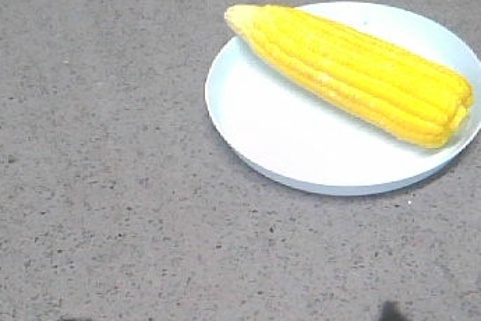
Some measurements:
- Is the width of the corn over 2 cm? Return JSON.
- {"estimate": true}
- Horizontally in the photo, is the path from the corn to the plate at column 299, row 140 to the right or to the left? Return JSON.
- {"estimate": "left"}
